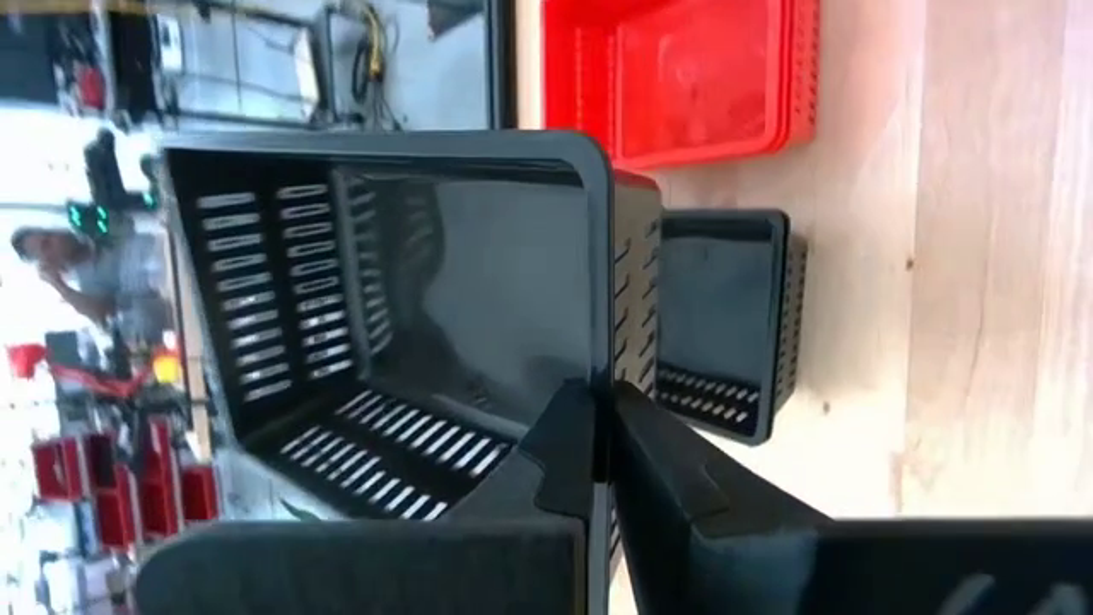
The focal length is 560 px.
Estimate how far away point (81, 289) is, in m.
2.793
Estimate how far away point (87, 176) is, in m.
2.714
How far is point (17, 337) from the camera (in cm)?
271.3
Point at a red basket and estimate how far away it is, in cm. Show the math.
Position in the image: (680, 76)
Edge pixels: (545, 85), (815, 85)
Size in the image = 815 - 545 = 270 px
True size ~ 15.1 cm
Depth = focal length * true size / size in the image = 560 * 15.1 / 270 = 31.3 cm
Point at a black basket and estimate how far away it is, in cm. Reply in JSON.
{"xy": [735, 255], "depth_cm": 31.8}
